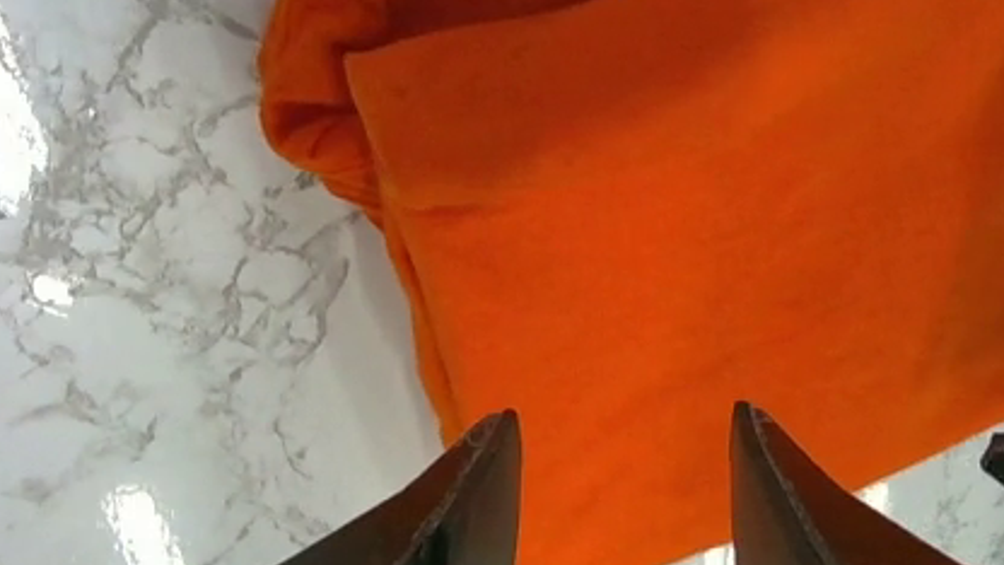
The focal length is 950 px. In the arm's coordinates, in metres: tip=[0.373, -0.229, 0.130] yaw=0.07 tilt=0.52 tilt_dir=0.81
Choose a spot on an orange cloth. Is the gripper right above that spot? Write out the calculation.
Orange cloth: pixel (696, 162)
Spot straight below the gripper: (493, 240)
Error right in the image ≈ 0.049 m
Error up in the image ≈ 0.010 m
Image right, in the arm's axes = (cos(yaw), sin(yaw)) = (cos(0.07), sin(0.07)) = (0.998, 0.070)
Image up, in the arm's axes = (-sin(yaw), cos(yaw)) = (-0.070, 0.998)
Move = error right · image right + error up · image up = 0.049 · (0.998, 0.070) + 0.010 · (-0.070, 0.998) = (0.048, 0.013) m
New position = tip + move = (0.373, -0.229) + (0.048, 0.013) = (0.421, -0.216) m
Distance to move = √(0.048² + 0.013²) = 0.050 m
Lined up (within 0.02 m)? 0.050 ≥ 0.02, so no
